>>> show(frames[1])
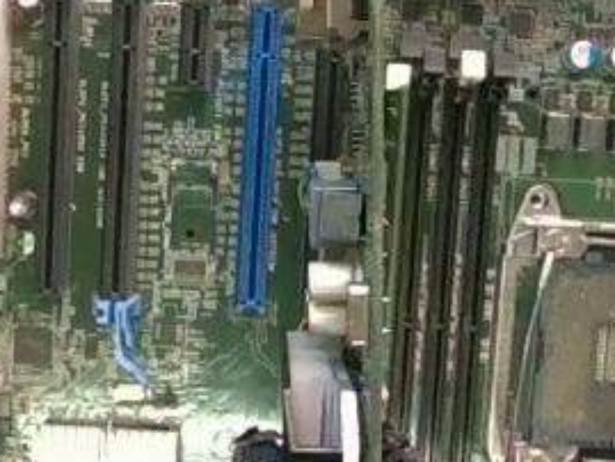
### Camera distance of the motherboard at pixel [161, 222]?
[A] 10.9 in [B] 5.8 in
[A] 10.9 in

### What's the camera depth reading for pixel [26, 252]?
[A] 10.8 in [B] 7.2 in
[A] 10.8 in

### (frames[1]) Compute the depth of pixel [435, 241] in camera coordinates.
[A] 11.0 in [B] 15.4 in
[A] 11.0 in

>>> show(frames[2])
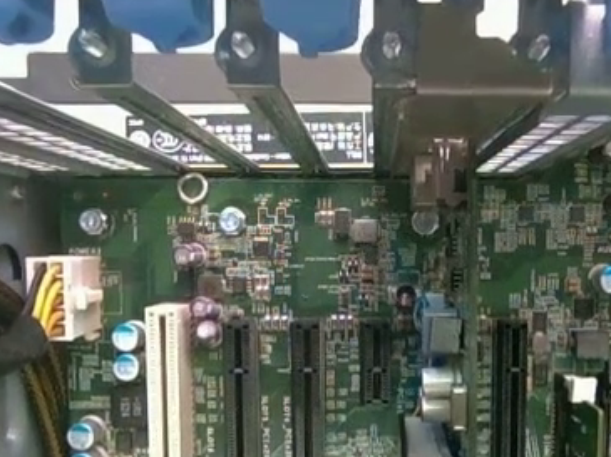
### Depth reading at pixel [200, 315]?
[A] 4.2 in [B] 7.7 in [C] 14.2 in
[B] 7.7 in

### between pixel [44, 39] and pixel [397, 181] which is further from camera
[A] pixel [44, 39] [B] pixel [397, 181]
[B] pixel [397, 181]

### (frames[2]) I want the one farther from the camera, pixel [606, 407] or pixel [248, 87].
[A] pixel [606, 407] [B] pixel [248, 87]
[A] pixel [606, 407]

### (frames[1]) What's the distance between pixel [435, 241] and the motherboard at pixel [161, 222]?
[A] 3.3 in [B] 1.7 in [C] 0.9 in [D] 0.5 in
[A] 3.3 in

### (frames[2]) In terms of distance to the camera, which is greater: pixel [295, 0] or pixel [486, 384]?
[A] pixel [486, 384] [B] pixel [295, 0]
[A] pixel [486, 384]

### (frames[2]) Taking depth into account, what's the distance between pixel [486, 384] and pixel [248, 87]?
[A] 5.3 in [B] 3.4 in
[A] 5.3 in

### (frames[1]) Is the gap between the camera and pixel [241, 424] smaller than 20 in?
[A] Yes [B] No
[A] Yes

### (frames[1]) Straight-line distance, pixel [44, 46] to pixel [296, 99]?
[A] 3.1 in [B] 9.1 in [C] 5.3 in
[A] 3.1 in

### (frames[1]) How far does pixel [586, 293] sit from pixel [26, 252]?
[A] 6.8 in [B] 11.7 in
[A] 6.8 in

